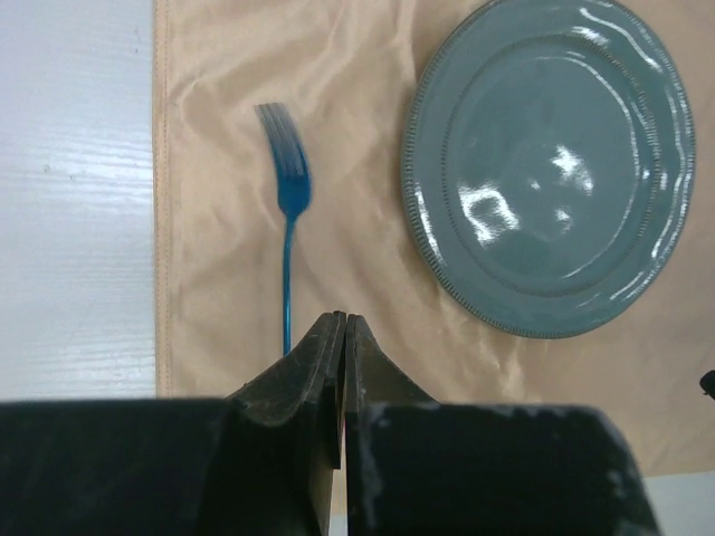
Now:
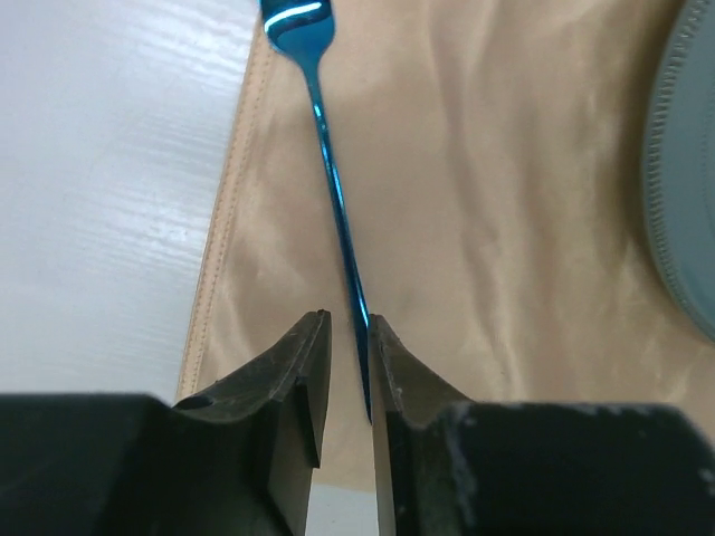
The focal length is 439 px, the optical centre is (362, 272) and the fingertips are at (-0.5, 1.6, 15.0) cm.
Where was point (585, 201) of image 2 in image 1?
[400, 269]
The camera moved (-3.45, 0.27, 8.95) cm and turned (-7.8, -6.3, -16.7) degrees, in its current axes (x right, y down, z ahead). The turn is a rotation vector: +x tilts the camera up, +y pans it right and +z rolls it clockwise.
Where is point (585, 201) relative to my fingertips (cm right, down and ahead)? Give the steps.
Match in image 1: (400, 269)
Lens distortion: small
Corrected for the turn = (400, 269) rotated by (7.8, 6.3, 16.7) degrees = (457, 228)
Shift in x = 457 - 585 = -128 px
Pixels from centre = 457 - 362 = 95 px
Depth = (focal length * move right - pixels from centre * move ahead) / shift = (439 * (-3.45) - 95 * 8.95) / (-128) = (-1514.55 - 850.25) / (-128) = -2364.8 / (-128) = 18.5 cm
Right of the camera: about 9.6 cm
Down from the camera: about -3.0 cm
From the fingertips = (right, down, depth) - fingertips = (9.6, -3.0, 18.5) - (-0.5, 1.6, 15.0) = (10.1, -4.6, 3.5) cm
Between the fingers? no
